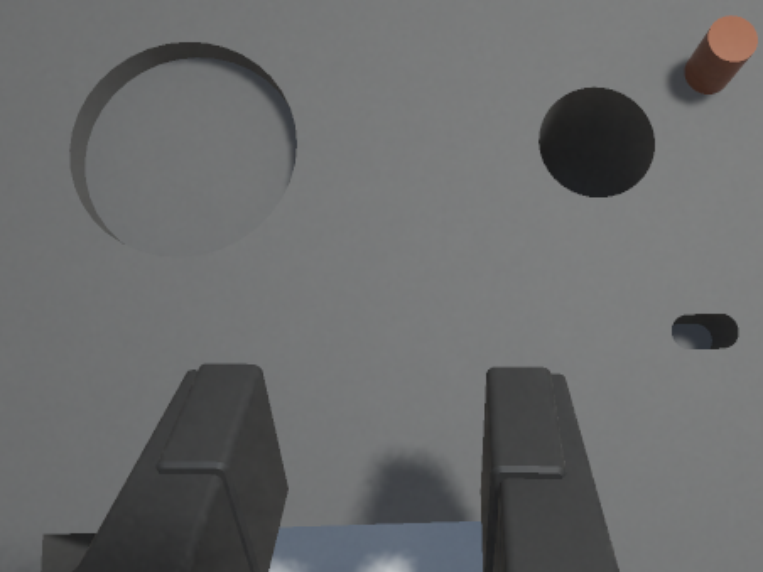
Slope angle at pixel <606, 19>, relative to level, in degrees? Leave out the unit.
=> 0
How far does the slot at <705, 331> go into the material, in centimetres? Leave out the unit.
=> 1.3
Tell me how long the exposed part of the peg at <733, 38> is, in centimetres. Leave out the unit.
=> 1.2
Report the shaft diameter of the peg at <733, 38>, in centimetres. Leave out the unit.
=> 0.9
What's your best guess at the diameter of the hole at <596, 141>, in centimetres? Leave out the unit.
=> 2.3
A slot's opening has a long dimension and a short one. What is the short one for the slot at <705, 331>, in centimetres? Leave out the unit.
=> 0.7
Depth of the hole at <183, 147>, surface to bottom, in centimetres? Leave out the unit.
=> 0.6
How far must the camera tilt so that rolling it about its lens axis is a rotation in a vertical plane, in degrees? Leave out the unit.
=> 77
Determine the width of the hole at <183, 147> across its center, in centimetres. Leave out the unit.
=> 4.5
